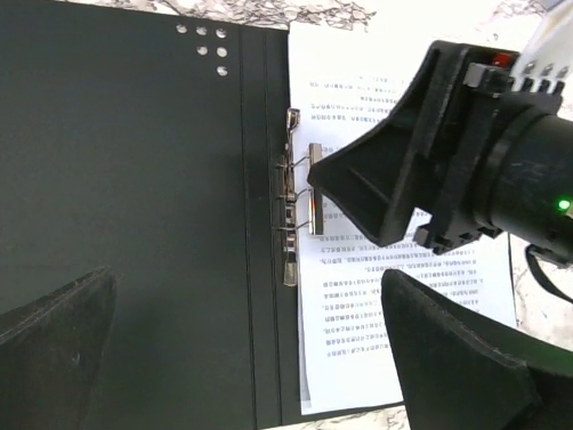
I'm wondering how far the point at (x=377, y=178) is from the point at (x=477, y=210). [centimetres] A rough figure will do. 5 cm.
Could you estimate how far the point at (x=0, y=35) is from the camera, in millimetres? 286 mm.
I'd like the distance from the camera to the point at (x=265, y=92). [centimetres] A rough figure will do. 35 cm.
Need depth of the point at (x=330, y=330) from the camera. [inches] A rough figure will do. 14 in.
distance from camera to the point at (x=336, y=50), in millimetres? 375 mm.
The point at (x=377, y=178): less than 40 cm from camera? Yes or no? Yes.
